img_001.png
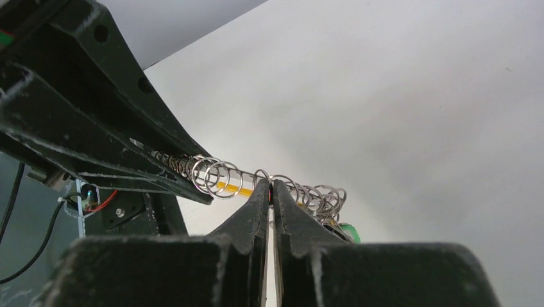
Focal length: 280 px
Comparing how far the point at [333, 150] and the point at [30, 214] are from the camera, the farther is the point at [30, 214].
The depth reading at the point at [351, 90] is 45.1 centimetres.
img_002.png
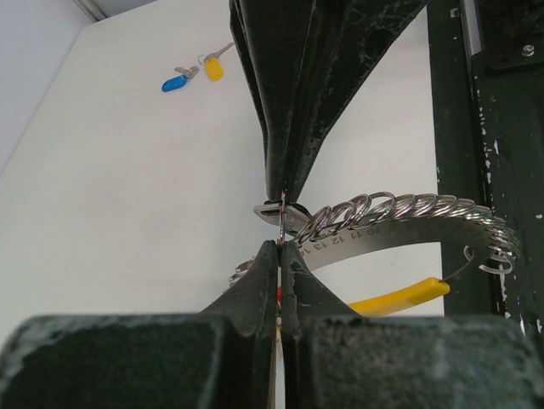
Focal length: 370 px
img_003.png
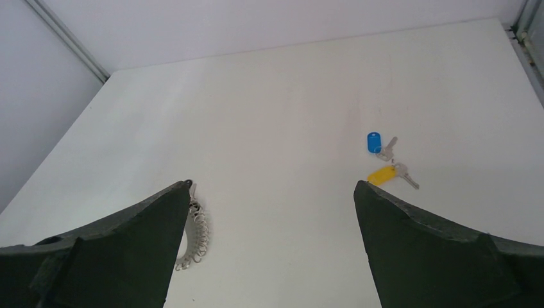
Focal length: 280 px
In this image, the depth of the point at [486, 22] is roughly 58.5 centimetres.
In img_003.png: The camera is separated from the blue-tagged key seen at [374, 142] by 48.1 centimetres.
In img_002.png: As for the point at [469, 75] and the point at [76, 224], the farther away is the point at [76, 224].
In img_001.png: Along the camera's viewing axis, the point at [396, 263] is 3.2 centimetres out.
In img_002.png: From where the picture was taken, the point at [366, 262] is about 31.5 centimetres away.
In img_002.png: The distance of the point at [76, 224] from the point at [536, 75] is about 55.7 centimetres.
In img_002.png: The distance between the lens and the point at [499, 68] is 33.7 centimetres.
